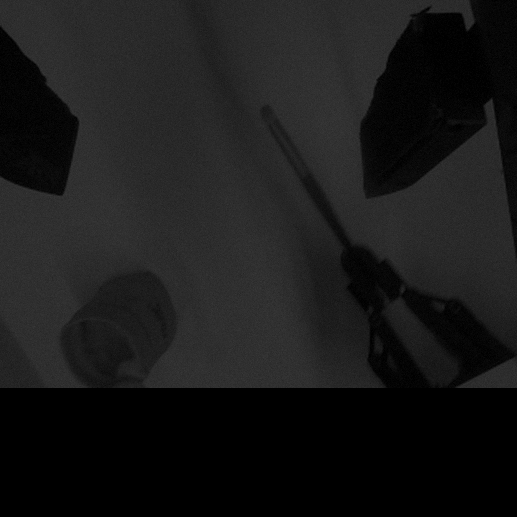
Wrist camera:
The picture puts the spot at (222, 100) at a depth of 28 cm.
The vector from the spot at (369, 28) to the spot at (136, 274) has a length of 29 cm.
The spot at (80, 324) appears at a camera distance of 29 cm.
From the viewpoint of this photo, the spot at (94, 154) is 30 cm away.
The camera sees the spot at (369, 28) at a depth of 26 cm.
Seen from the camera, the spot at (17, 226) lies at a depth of 33 cm.
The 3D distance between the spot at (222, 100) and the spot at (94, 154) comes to 12 cm.
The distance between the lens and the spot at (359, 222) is 30 cm.
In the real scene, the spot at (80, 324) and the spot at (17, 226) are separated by 12 cm, point to point.
